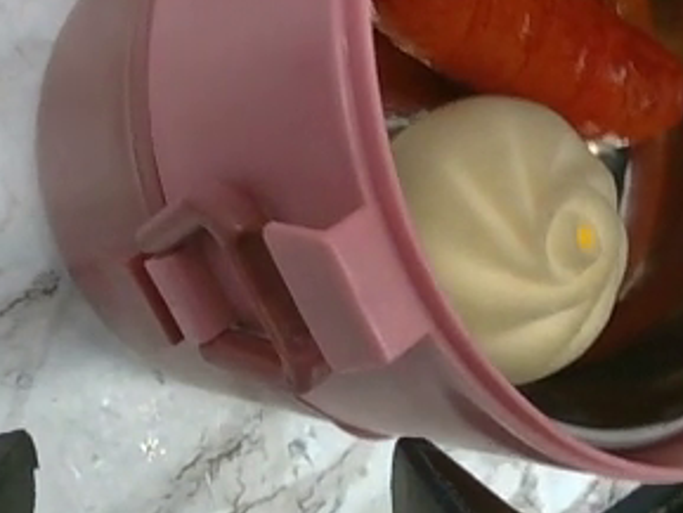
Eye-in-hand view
Distance of pixel (x=329, y=114) from the lens? Answer: approximately 128mm
Relative to the camera, is pixel (x=301, y=216) nearer than pixel (x=185, y=334)? Answer yes or no. Answer: yes
distance from camera to pixel (x=76, y=329)? Answer: approximately 267mm
Report the depth value at pixel (x=142, y=76). Answer: approximately 179mm
